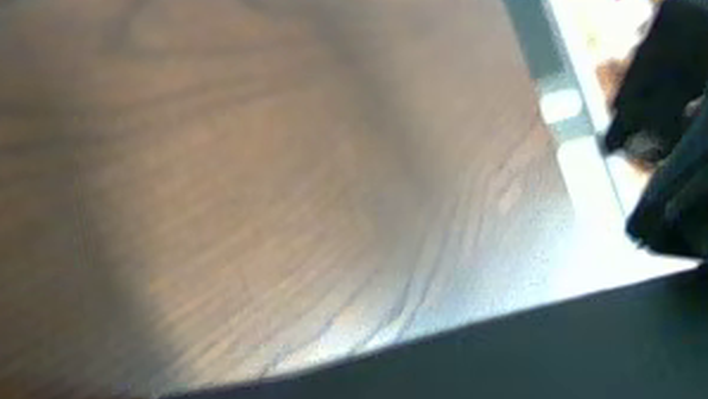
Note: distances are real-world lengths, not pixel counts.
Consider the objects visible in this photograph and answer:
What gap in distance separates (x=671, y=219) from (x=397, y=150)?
1.428 feet

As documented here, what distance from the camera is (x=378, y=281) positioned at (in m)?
0.555

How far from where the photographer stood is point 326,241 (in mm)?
511

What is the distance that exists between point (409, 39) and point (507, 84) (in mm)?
239

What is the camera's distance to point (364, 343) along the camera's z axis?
1.694ft

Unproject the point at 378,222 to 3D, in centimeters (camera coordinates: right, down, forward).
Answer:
(1.6, 1.7, 57.8)

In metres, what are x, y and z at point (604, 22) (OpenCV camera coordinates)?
(0.346, -0.248, 1.169)

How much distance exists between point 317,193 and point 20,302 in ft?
0.811

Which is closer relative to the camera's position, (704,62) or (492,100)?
(704,62)

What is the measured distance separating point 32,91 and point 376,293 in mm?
289

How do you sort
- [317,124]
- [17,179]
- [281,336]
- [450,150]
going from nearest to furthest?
[17,179] < [281,336] < [317,124] < [450,150]

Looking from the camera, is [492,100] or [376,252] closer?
[376,252]

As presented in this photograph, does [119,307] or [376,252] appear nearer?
[119,307]

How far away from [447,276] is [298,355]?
23.0cm

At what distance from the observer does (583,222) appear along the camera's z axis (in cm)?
101.8

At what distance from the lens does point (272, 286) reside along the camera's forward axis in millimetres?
448

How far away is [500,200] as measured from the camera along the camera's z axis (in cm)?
80.0

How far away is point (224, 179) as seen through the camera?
1.438 feet

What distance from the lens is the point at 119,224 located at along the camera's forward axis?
36.0 centimetres

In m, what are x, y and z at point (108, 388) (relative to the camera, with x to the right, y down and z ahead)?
(-0.109, 0.084, 0.327)

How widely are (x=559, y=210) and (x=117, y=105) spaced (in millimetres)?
681

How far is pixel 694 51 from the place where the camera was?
0.256 metres

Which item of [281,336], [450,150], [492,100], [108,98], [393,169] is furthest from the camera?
[492,100]
